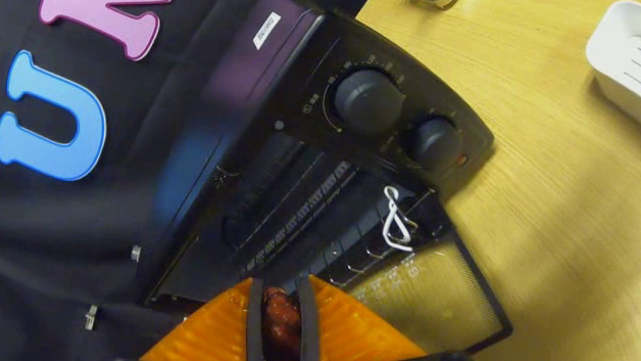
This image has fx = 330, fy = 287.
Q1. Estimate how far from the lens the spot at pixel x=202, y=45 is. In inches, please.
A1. Approximately 24 in

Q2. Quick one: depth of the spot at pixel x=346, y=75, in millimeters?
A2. Approximately 162 mm

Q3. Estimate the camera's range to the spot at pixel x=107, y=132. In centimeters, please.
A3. Approximately 65 cm

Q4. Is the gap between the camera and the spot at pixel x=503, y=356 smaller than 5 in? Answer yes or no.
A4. No

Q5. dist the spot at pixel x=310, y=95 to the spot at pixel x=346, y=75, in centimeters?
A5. Approximately 2 cm

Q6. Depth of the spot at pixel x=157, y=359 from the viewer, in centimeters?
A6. Approximately 8 cm

